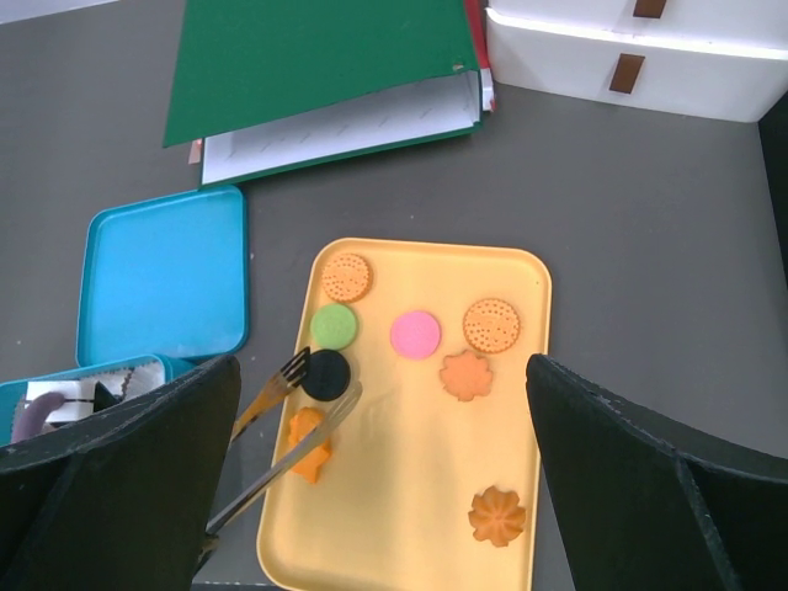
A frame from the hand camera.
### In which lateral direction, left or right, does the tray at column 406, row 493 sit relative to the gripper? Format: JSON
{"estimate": "right"}

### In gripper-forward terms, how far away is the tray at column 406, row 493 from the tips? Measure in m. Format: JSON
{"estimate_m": 0.053}

